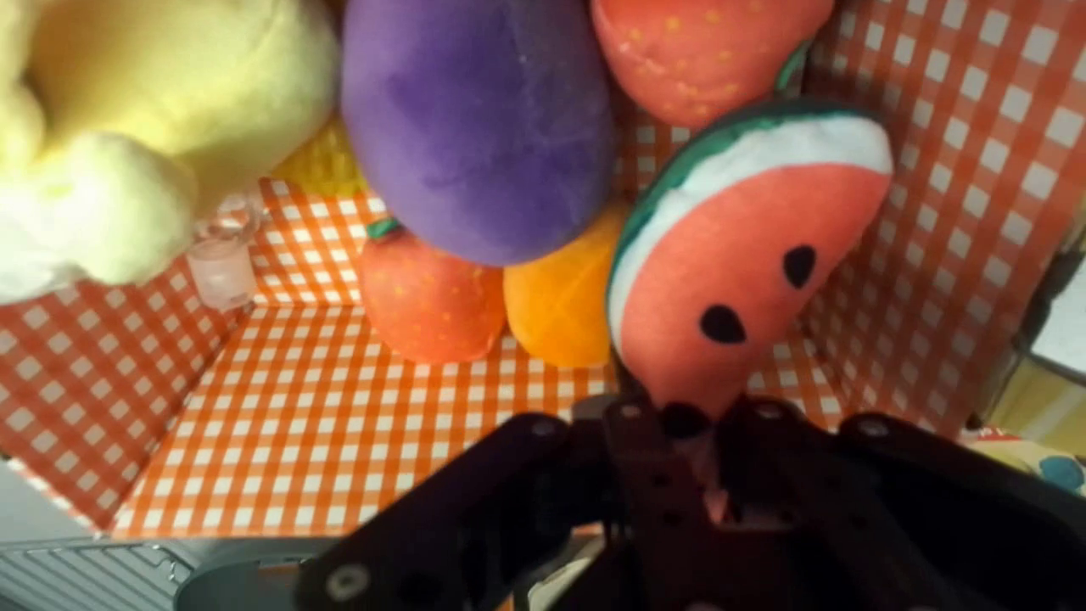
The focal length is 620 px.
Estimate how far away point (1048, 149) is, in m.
0.12
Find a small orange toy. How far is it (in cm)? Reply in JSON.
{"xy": [431, 294], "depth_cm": 19.3}
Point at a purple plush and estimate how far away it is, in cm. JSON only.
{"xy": [477, 109], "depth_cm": 12.8}
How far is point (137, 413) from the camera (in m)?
0.21
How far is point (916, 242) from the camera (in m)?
0.16
